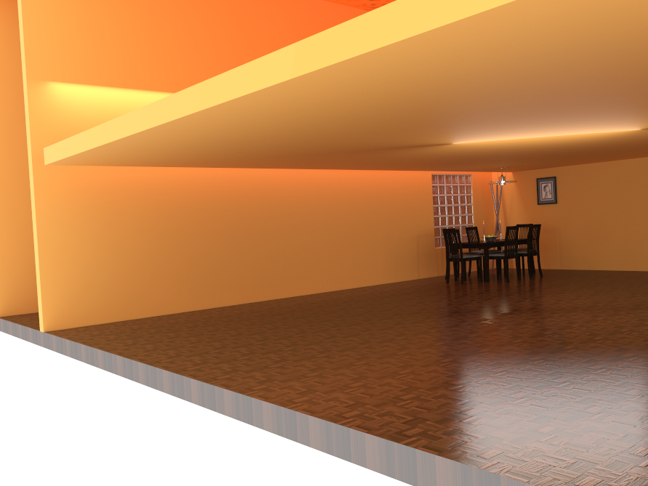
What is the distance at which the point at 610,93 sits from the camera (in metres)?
4.17

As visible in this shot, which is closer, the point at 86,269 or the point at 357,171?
the point at 86,269

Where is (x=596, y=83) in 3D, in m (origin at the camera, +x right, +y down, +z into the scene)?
(1.61, -0.94, 3.83)

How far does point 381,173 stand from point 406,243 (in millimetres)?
1214

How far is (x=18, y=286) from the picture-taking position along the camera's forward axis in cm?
848

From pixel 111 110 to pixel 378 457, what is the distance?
223 inches

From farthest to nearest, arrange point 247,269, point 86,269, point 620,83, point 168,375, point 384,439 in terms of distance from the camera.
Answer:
point 247,269, point 86,269, point 168,375, point 620,83, point 384,439

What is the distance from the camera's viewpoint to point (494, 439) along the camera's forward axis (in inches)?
111

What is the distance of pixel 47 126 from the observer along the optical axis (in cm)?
681

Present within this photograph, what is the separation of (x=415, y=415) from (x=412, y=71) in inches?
67.6

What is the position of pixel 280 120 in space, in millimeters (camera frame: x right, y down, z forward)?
(-307, -855, 4487)

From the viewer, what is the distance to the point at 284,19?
884 cm

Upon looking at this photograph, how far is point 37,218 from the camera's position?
6731 millimetres

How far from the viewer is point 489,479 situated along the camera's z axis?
2.45 meters

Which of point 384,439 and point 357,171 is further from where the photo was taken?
point 357,171

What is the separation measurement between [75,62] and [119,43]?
0.58 meters

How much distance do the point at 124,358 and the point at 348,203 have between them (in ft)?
16.7

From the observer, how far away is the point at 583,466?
97.1 inches

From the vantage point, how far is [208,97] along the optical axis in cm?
387

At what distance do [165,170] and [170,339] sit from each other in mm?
2569

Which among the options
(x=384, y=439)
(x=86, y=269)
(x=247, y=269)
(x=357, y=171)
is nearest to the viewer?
(x=384, y=439)

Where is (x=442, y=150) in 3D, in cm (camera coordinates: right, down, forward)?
(131, -102, 714)
